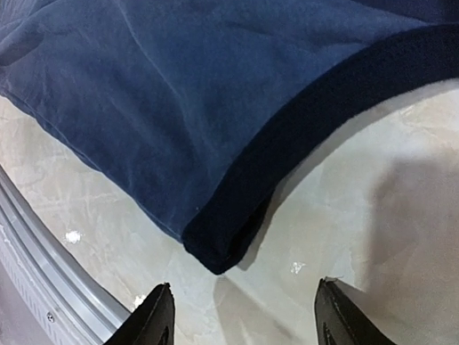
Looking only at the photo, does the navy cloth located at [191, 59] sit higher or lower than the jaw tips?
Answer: Higher.
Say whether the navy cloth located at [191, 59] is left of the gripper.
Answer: Yes.
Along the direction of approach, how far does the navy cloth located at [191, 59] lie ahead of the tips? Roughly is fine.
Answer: 5 cm.
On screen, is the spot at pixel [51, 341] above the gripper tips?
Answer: No.
